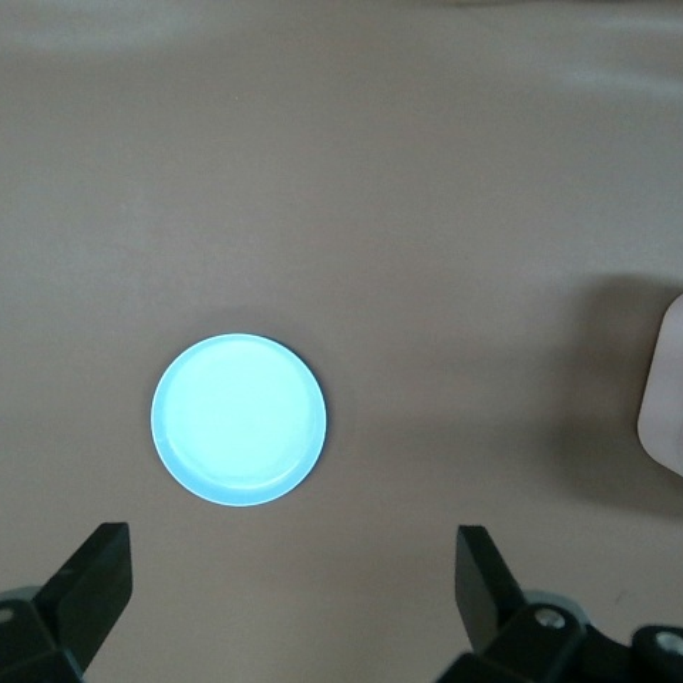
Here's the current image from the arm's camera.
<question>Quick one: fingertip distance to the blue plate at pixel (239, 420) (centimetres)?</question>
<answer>44.5 cm from the fingertips.</answer>
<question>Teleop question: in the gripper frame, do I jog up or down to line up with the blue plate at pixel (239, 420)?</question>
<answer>You'd move down.</answer>
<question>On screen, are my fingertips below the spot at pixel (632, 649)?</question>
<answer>No.</answer>
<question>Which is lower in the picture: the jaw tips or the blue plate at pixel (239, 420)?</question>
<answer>In the picture, the jaw tips appear lower than the blue plate at pixel (239, 420).</answer>
